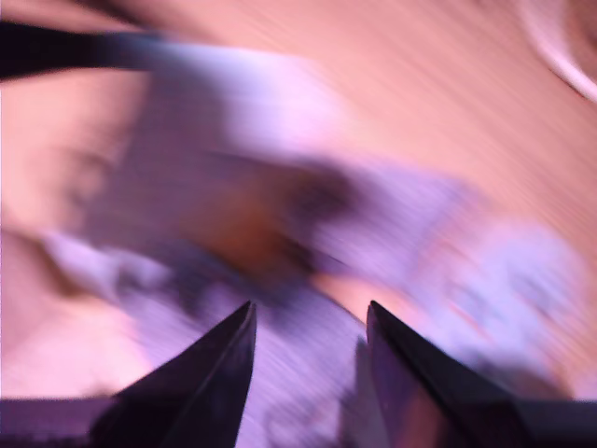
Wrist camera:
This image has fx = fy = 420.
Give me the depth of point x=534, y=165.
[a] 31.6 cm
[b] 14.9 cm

a

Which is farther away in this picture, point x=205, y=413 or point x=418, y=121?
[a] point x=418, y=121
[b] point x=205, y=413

a

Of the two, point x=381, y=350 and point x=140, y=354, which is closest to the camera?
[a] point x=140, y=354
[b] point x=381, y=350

b

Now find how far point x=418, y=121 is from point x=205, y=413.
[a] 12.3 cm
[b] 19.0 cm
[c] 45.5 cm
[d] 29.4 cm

d

